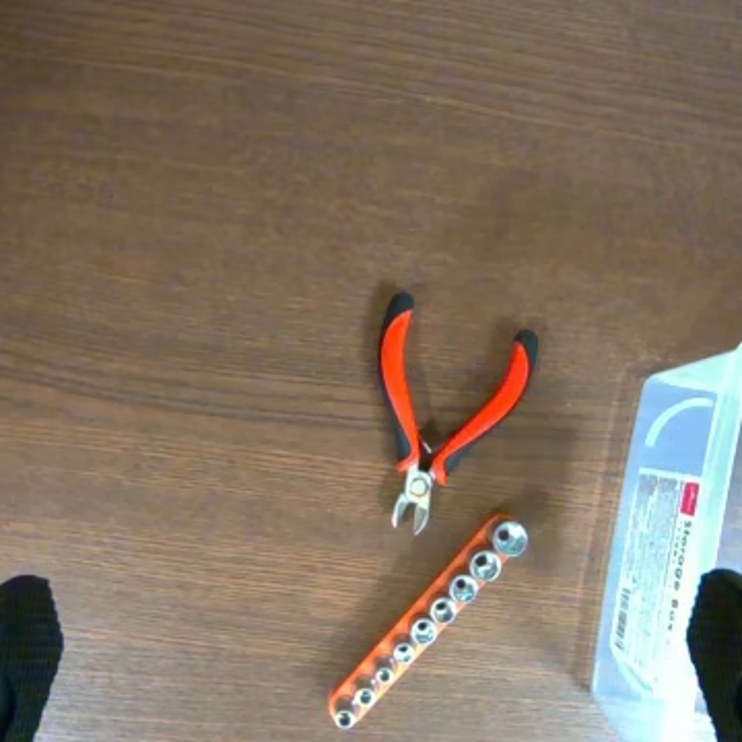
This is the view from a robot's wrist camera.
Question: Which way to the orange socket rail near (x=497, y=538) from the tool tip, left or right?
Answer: Right.

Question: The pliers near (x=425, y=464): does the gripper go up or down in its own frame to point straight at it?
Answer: Down.

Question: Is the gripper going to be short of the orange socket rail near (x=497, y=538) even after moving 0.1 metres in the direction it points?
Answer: Yes.

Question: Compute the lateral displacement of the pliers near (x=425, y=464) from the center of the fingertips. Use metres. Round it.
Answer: Right: 0.02 metres.

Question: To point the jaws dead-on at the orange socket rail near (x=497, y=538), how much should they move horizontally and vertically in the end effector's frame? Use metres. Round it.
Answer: Right: 0.06 metres / down: 0.13 metres.

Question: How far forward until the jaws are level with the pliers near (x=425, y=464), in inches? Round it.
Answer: Approximately 8 inches.

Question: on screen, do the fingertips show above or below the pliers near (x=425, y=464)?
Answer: Below.

